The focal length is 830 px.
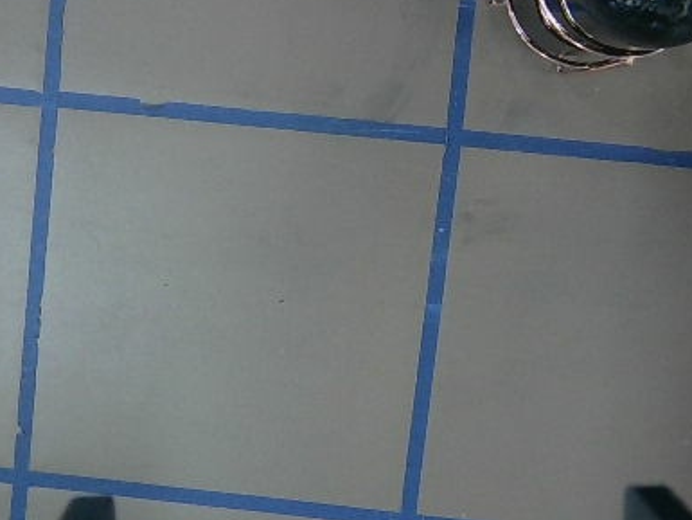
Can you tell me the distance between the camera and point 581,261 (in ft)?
1.674

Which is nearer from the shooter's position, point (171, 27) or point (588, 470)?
point (171, 27)

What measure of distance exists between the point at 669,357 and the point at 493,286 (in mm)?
115

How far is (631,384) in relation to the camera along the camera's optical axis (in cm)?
52.2

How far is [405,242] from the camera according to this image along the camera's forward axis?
508 millimetres

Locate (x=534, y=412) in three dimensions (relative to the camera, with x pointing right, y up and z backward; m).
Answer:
(0.116, -0.093, -0.525)

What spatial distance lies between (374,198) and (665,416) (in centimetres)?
22.3

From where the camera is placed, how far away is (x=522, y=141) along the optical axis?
1.634ft

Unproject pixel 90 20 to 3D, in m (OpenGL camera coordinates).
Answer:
(-0.154, 0.144, -0.486)

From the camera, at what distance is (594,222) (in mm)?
506

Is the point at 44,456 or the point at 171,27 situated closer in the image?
the point at 171,27

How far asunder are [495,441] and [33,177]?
12.94 inches

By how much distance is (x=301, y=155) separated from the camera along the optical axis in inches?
19.67

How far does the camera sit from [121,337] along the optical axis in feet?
1.700

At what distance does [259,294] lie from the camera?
51.3 centimetres

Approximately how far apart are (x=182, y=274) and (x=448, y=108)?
0.626 ft

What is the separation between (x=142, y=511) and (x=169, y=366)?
3.82 inches

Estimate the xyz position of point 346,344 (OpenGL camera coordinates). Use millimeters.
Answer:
(0, -52, -519)

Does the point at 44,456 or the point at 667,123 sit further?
the point at 44,456

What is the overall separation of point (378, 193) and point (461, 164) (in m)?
0.052

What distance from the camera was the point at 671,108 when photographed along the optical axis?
1.624ft
